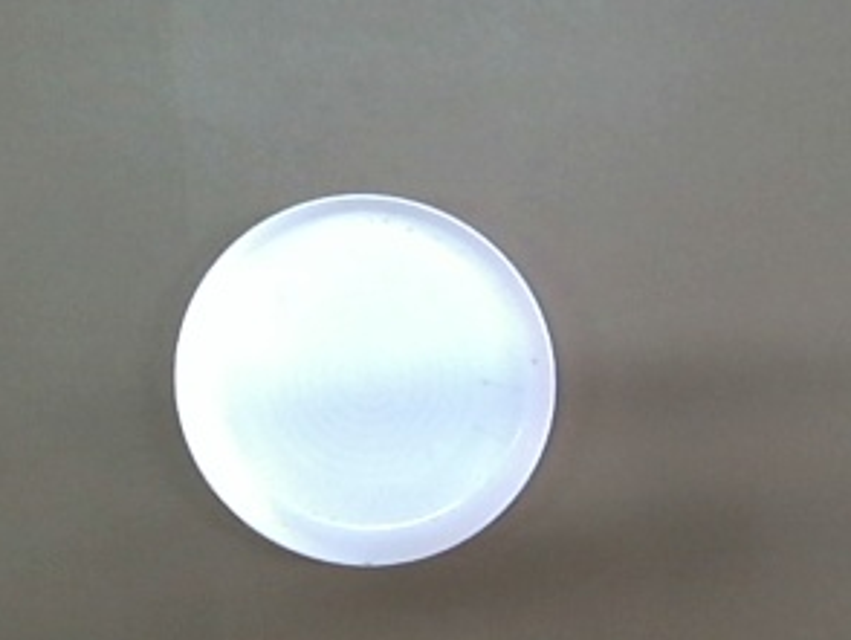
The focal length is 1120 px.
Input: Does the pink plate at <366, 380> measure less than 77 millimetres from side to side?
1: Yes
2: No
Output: 2
